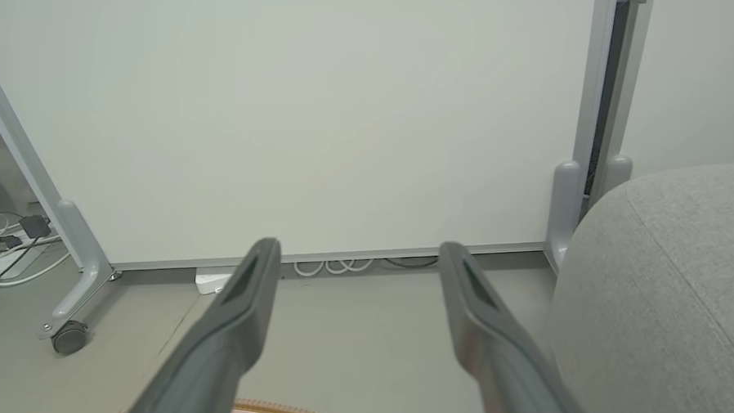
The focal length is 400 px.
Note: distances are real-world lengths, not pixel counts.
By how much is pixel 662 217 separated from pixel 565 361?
0.19 m

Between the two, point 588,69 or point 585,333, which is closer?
point 585,333

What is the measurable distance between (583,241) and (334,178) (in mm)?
411

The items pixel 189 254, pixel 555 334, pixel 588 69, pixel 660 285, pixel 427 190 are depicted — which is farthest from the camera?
pixel 189 254

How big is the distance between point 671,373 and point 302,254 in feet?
2.10

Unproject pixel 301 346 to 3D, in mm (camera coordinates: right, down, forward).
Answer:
(-117, 247, 693)

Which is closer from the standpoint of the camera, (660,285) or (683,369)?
(683,369)

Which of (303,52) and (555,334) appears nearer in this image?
(555,334)

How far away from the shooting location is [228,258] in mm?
818

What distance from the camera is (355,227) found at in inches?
29.72

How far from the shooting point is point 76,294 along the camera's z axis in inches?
30.63

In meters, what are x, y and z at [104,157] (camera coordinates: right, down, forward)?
(-0.478, -0.089, 0.723)

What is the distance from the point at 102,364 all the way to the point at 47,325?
131mm

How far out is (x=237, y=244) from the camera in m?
0.80

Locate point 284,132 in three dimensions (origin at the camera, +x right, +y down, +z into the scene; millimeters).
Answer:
(-137, -122, 672)

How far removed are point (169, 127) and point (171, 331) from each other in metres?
0.39

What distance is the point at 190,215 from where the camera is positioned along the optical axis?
0.77 m

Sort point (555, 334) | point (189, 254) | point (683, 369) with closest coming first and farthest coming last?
point (683, 369), point (555, 334), point (189, 254)

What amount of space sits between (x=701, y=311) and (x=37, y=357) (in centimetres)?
102.1

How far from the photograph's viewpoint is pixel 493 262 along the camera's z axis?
2.733 ft

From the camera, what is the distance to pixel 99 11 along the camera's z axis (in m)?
0.60

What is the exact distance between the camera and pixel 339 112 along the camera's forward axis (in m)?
0.65

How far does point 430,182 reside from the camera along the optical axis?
2.284ft
